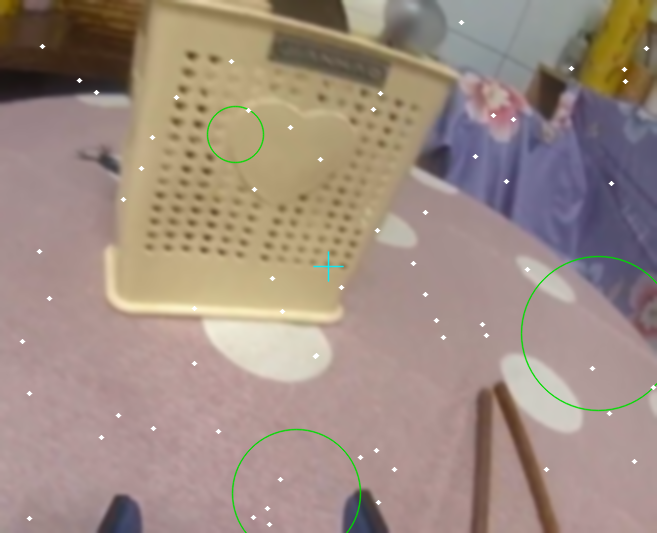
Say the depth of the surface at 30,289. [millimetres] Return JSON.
{"result_mm": 240}

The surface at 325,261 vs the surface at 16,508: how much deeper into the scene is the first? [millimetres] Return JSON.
{"result_mm": 131}

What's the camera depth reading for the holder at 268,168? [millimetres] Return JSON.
{"result_mm": 230}

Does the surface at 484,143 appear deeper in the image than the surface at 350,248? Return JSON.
{"result": true}

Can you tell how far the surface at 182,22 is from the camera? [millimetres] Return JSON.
{"result_mm": 180}

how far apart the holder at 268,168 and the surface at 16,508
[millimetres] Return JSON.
{"result_mm": 169}

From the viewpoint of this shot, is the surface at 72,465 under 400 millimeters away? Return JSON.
{"result": true}

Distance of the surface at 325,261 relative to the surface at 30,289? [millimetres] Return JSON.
{"result_mm": 152}

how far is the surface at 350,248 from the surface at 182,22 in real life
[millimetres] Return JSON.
{"result_mm": 142}

